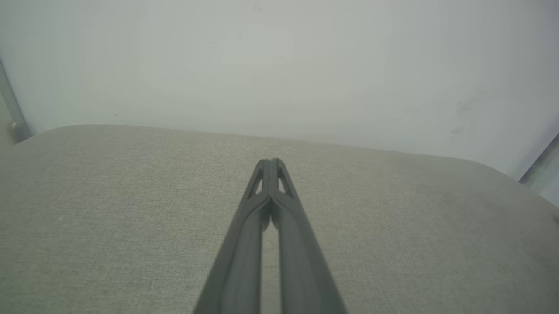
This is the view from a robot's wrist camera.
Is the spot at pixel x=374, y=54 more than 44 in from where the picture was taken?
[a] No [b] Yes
a
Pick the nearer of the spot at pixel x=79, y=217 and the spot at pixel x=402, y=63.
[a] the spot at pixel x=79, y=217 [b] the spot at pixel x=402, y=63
a
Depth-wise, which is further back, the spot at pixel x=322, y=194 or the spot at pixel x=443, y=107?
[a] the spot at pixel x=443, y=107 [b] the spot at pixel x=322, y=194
a
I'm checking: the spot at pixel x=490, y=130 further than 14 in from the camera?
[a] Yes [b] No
a
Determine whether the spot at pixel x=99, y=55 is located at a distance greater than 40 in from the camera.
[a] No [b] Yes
a
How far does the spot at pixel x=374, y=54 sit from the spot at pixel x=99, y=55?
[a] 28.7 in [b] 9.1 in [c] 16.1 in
a
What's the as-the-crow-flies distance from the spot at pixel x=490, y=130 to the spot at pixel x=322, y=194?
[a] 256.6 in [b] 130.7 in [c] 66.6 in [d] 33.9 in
d
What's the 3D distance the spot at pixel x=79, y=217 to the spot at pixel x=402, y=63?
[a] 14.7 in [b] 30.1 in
b
